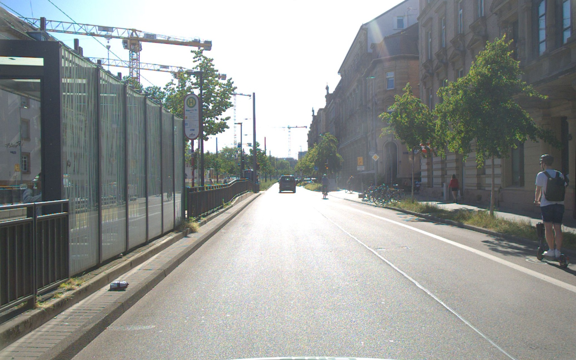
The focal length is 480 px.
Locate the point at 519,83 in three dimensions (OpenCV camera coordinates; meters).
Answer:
(8.68, -3.42, 18.58)

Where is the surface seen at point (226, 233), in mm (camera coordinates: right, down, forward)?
(-1826, 1479, 13322)

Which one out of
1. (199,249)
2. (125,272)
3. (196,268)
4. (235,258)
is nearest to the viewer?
(125,272)

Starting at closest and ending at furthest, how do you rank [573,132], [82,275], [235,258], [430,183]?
[82,275]
[235,258]
[573,132]
[430,183]

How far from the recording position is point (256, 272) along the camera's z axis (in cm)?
793

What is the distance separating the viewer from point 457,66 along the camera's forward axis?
93.4 ft

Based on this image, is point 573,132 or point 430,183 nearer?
point 573,132

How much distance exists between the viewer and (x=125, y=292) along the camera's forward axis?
5913 millimetres

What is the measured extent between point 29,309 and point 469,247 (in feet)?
30.6

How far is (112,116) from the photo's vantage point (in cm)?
726

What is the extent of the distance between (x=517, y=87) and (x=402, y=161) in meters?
34.3

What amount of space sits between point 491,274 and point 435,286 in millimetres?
1494

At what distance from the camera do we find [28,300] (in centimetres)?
449

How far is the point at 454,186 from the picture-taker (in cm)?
2744

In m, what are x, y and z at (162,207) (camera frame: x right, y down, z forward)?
(-2.74, 0.60, 10.21)

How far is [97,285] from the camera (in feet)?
19.3

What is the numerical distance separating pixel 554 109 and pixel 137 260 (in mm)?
16512

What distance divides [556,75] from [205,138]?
39.6ft

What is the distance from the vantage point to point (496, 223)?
15.2 m

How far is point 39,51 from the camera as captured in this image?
5.48 m

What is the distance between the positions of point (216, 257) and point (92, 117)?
12.7 feet

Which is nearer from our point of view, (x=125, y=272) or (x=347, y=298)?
(x=347, y=298)

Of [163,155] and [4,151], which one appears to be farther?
[4,151]
